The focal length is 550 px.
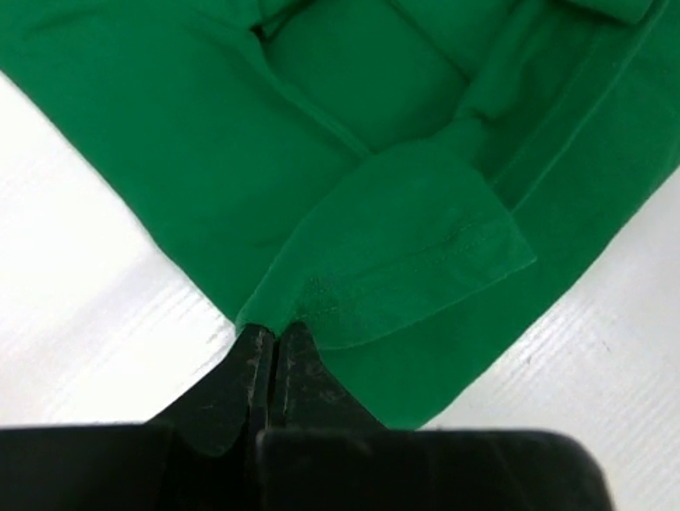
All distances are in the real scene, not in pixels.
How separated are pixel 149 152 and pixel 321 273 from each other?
0.137 meters

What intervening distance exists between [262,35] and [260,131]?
0.048 metres

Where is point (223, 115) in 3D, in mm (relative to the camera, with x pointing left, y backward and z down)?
(55, -259, -66)

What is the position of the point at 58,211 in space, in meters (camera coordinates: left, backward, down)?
(0.136, -0.256, -0.021)

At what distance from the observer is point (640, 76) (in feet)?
0.785

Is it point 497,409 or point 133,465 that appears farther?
point 497,409

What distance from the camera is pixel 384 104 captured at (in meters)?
0.268

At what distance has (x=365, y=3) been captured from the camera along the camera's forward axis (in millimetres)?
270

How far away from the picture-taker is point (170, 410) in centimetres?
8.4

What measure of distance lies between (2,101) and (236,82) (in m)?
0.114

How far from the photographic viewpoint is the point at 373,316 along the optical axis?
0.561 feet

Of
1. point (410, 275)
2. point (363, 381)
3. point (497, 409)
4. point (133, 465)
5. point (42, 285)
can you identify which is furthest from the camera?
point (497, 409)

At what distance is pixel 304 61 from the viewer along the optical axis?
0.871 feet

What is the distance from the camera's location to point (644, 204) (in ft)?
0.860

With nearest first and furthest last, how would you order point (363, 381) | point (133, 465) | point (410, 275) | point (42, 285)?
point (133, 465) → point (410, 275) → point (363, 381) → point (42, 285)

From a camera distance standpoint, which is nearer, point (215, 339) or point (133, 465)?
point (133, 465)

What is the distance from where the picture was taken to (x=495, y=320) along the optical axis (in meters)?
0.242

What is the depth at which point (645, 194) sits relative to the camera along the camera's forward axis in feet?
0.843

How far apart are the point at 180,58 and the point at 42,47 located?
0.214ft

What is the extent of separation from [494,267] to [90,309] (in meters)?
0.185

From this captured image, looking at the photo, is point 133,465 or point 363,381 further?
point 363,381

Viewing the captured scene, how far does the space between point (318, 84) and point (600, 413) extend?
21.5 centimetres

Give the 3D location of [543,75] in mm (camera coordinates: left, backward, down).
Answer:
(-82, -227, -72)
